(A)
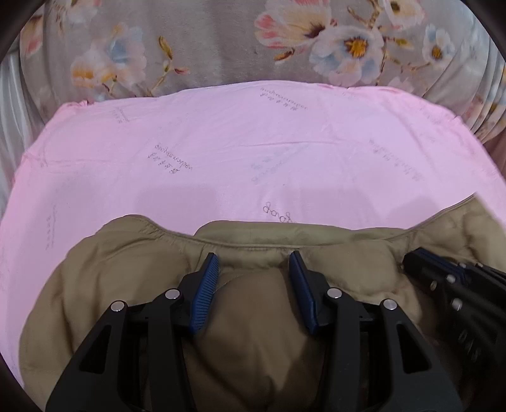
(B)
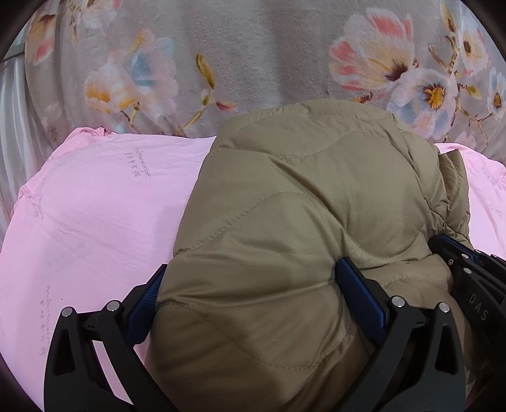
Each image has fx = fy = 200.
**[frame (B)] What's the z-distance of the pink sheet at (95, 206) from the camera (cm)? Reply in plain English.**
The depth of the pink sheet at (95, 206) is 19.6 centimetres.

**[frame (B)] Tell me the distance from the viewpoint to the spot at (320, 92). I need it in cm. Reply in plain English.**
Measured from the camera, the spot at (320, 92) is 28.5 centimetres away.

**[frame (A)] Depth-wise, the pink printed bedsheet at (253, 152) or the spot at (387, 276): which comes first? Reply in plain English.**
Between the pink printed bedsheet at (253, 152) and the spot at (387, 276), the lens is nearest to the spot at (387, 276).

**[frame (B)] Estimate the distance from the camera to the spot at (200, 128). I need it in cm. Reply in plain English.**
The spot at (200, 128) sits 36.0 centimetres from the camera.

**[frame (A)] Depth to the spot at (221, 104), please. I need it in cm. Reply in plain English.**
The spot at (221, 104) appears at a camera distance of 33.6 centimetres.

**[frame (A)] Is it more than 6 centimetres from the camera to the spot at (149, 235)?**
yes

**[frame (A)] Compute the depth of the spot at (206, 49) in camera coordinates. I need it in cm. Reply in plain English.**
The distance from the camera to the spot at (206, 49) is 33.6 centimetres.

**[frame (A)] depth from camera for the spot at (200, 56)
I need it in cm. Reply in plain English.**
Seen from the camera, the spot at (200, 56) lies at a depth of 34.9 centimetres.

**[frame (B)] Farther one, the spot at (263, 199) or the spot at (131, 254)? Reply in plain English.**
Of the two, the spot at (263, 199) and the spot at (131, 254), the farther is the spot at (131, 254).

